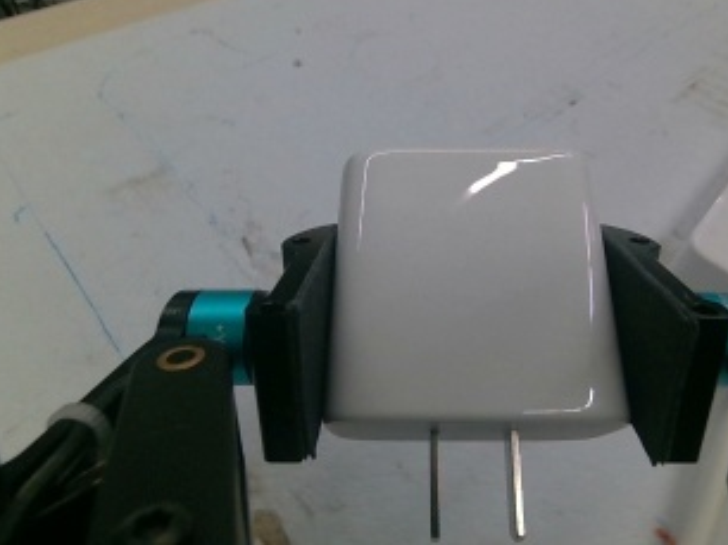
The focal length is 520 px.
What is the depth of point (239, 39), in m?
0.30
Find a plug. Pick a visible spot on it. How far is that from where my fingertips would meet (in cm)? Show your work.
Where the fingertips would meet: at (465, 288), depth ≈ 11.2 cm
Plug: at (477, 346), depth ≈ 9.2 cm
Ahead = object depth - fingertip depth = 9.2 - 11.2 = -2.0 cm
Right of the fingertips ≈ 0.0 cm
Down from the fingertips ≈ 0.9 cm
Distance = √(ahead² + right² + down²) = √((-2.0)² + 0.0² + 0.9²) = 2.2 cm
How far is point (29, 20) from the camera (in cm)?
31.7
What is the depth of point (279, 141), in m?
0.24
